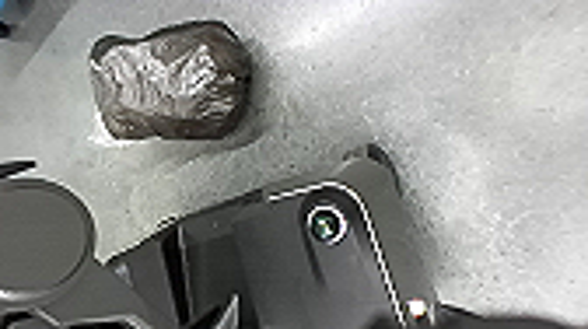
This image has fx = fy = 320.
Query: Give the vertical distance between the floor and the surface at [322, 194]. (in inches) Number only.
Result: 10.8
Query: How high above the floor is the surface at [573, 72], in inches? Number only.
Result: 0.0
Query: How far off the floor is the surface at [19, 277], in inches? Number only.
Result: 21.7
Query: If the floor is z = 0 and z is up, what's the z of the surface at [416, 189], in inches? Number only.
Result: 0.0
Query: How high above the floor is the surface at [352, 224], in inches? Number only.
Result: 11.1
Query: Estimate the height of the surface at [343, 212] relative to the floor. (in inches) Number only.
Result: 11.1
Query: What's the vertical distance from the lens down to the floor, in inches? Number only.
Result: 26.2
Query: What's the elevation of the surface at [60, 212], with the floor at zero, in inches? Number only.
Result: 19.9
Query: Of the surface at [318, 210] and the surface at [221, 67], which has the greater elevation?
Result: surface at [318, 210]
